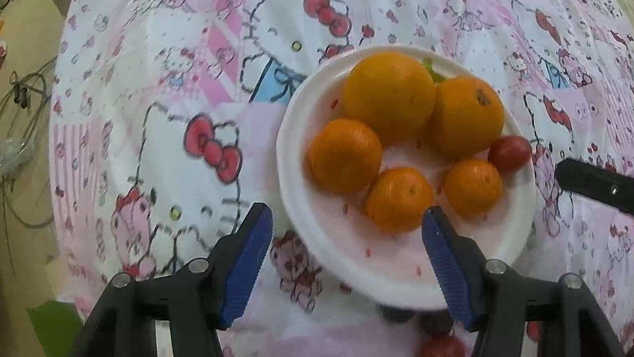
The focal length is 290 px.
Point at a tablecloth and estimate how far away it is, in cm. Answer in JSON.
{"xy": [182, 71], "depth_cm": 17.1}
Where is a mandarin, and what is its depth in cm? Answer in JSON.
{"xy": [345, 155], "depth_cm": 16.3}
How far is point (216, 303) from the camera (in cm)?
6.1
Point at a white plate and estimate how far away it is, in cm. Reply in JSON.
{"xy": [390, 275], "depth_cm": 15.7}
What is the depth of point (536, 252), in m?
0.19
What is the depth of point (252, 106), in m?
0.18
